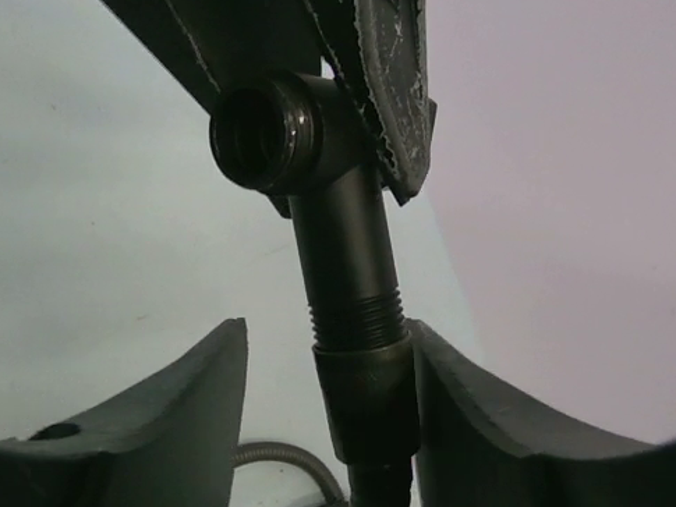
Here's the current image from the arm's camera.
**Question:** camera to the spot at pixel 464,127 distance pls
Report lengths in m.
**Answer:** About 0.685 m.

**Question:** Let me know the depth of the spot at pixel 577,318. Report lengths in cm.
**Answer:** Somewhere near 63.0 cm.

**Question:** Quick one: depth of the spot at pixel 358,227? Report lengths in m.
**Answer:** About 0.111 m.

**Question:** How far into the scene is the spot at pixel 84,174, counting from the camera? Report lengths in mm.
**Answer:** Roughly 364 mm from the viewpoint.

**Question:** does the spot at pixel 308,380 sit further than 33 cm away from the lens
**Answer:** Yes.

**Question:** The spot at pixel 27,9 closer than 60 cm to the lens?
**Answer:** Yes.

